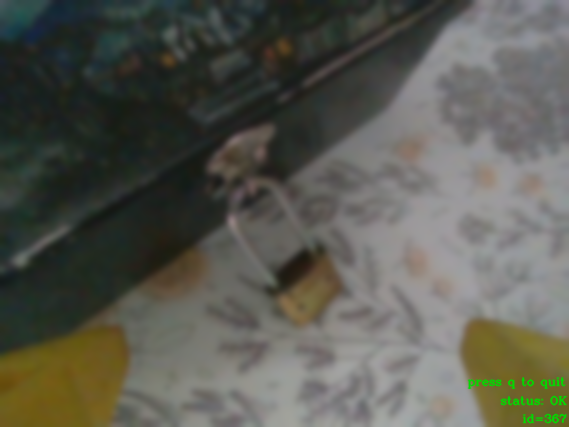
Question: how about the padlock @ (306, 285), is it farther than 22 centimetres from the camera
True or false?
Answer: False.

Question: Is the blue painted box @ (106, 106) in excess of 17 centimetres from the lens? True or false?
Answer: False.

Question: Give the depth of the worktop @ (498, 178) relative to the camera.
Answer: 19.9 centimetres.

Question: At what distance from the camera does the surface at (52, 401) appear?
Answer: 6.8 centimetres.

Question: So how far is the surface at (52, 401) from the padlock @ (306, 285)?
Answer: 9.2 centimetres.

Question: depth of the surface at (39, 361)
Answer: 7.3 centimetres.

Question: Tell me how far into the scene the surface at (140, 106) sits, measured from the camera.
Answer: 8.6 centimetres.

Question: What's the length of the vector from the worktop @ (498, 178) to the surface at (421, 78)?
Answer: 7.6 centimetres.

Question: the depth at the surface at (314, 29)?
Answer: 10.1 centimetres.

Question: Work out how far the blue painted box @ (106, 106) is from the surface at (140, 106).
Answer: 0.8 centimetres.

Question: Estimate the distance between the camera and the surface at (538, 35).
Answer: 23.8 centimetres.

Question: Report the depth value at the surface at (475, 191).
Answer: 19.4 centimetres.

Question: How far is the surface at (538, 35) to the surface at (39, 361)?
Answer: 32.1 centimetres.

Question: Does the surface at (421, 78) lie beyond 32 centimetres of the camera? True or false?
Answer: False.

